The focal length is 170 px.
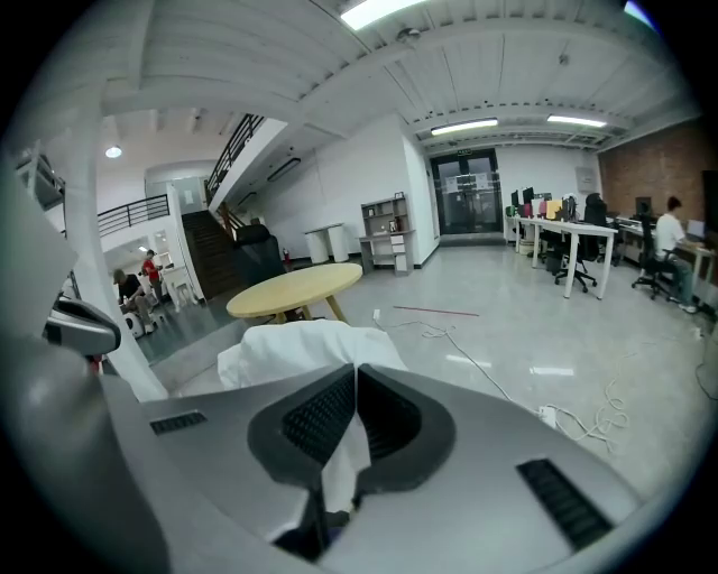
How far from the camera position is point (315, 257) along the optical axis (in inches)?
143.43

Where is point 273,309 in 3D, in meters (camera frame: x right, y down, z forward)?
(-0.241, 0.074, 0.440)

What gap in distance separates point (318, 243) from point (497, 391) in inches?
142.24

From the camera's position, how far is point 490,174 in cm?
327.8

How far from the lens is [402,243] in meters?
2.517

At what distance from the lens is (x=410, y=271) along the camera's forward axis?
2823 mm

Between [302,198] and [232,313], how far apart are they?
4103 millimetres

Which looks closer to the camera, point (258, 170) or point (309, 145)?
point (309, 145)

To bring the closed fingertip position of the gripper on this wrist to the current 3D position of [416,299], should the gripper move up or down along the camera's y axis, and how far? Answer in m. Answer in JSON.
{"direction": "down", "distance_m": 0.130}

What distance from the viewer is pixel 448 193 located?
4.129 m

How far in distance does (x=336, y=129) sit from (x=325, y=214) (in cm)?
174.4

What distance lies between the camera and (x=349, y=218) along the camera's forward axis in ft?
10.853

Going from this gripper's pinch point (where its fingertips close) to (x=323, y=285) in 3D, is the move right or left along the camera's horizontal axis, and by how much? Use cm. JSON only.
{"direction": "left", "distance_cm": 11.6}

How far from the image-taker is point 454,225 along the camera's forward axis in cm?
436.3

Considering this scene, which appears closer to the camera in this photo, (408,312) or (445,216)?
(408,312)

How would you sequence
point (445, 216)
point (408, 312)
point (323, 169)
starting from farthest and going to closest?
point (445, 216) > point (323, 169) > point (408, 312)

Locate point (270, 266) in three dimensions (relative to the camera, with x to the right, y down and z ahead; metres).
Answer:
(-0.870, -0.172, 1.548)

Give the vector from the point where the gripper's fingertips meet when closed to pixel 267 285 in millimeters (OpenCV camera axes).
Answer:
(-442, -45, 661)

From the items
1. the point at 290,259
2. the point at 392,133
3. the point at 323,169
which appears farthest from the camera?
the point at 290,259

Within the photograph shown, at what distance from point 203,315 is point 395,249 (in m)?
2.943

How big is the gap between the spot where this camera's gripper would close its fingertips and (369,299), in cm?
199.0

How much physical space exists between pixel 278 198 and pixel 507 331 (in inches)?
214.41

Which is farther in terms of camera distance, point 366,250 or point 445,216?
point 445,216

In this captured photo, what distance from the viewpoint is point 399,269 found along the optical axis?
272.4cm

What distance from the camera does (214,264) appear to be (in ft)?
10.379

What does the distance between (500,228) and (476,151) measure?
7.052ft

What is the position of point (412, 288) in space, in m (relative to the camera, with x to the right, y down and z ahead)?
(0.692, 0.065, 2.157)
